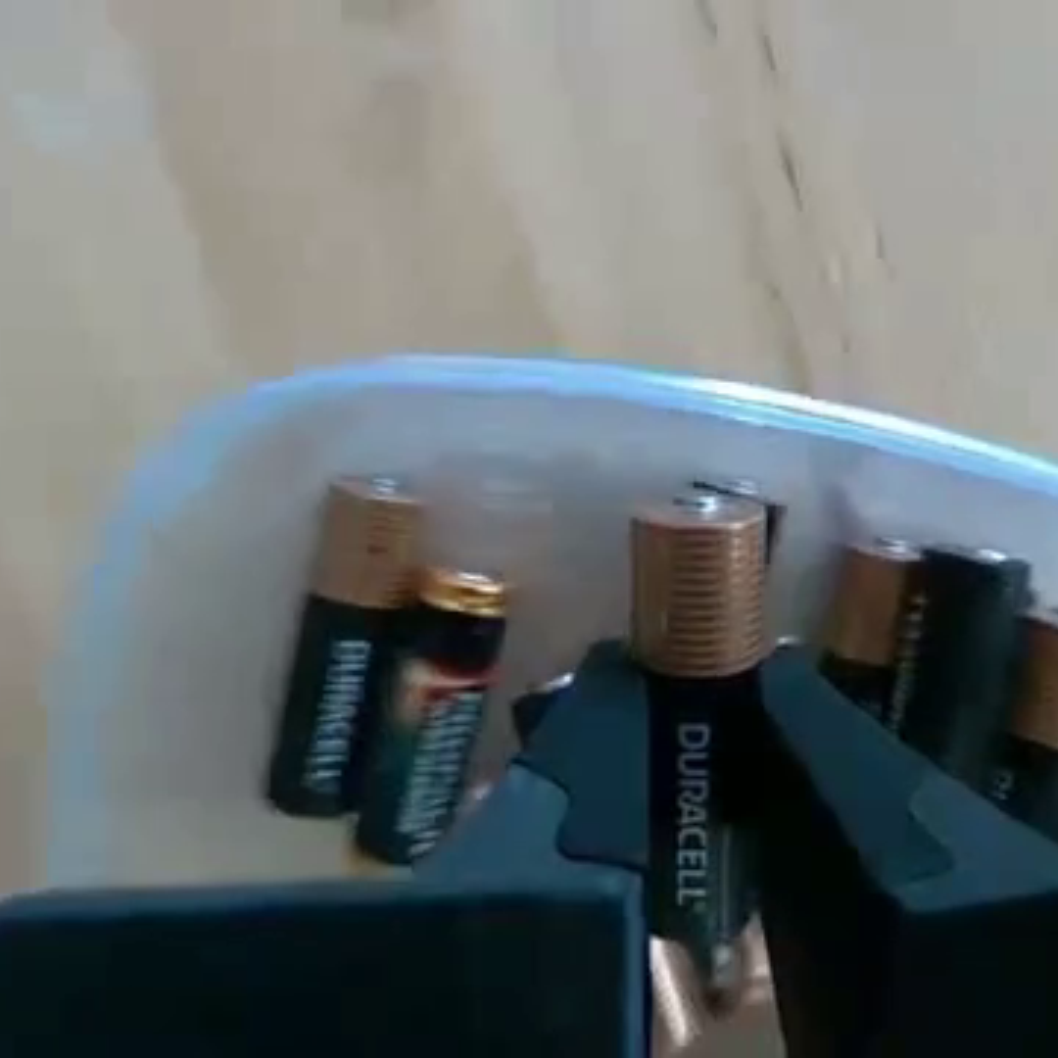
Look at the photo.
- To bring the copper-topped battery at column 697, row 533 to the Duracell battery at column 365, row 568, should the robot move it toward the left or the right side of the image?
[A] right [B] left
- [B] left
- Does the copper-topped battery at column 697, row 533 measure less than 2.8 centimetres in width?
[A] No [B] Yes
- [B] Yes
